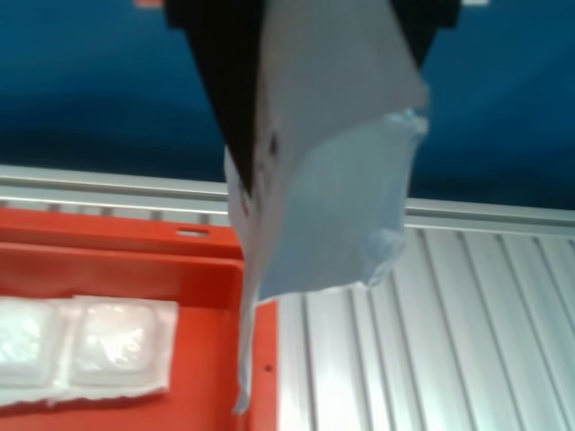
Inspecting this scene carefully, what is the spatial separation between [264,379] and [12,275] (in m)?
0.185

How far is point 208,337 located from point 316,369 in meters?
0.083

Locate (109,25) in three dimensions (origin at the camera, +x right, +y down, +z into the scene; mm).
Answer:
(-136, -141, 422)

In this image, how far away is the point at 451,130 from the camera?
54.3cm

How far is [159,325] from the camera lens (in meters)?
0.385

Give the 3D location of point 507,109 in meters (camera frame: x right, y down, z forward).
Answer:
(0.209, -0.095, 0.528)

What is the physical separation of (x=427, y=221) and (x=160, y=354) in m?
0.276

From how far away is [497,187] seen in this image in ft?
2.006

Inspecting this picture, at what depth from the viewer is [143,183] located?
1.569 ft

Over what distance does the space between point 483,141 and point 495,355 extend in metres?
0.221

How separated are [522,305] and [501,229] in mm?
82

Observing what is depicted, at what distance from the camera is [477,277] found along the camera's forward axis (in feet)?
1.610

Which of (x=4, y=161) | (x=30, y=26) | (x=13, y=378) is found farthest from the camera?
(x=4, y=161)

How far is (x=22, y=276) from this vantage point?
366mm

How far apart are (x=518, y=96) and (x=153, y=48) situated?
0.332 metres

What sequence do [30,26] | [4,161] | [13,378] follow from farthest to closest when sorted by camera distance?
[4,161] → [30,26] → [13,378]

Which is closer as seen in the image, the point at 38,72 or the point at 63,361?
the point at 63,361

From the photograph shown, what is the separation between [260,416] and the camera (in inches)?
11.70

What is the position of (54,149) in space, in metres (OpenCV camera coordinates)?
(-0.213, -0.055, 0.504)

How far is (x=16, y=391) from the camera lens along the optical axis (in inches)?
13.29

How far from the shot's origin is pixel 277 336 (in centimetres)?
32.7

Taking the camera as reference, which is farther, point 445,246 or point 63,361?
point 445,246
